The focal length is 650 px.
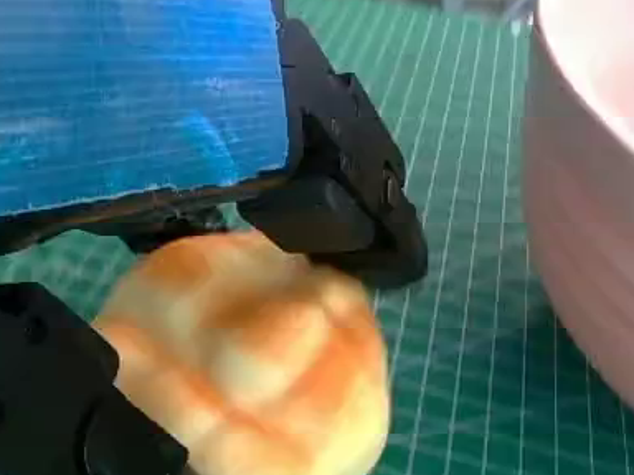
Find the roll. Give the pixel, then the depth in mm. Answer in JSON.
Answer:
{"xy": [248, 376], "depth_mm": 127}

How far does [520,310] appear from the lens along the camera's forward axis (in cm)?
21.1

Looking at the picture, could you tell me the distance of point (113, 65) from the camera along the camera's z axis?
6.4 cm

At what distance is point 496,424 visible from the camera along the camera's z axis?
177 mm

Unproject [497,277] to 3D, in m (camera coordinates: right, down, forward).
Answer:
(0.061, 0.014, 0.222)

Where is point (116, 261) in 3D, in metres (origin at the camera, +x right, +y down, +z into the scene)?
(-0.066, 0.008, 0.209)

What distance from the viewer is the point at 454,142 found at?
0.28 m

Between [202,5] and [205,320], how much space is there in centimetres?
7.2

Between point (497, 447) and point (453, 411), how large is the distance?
1.5 cm

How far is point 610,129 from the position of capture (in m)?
0.11

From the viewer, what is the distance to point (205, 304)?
0.422 feet

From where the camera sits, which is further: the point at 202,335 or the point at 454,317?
the point at 454,317

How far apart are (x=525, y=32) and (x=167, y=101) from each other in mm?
344

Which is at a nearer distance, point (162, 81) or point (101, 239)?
point (162, 81)

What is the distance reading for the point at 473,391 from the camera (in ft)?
0.61

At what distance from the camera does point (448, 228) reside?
23.9cm
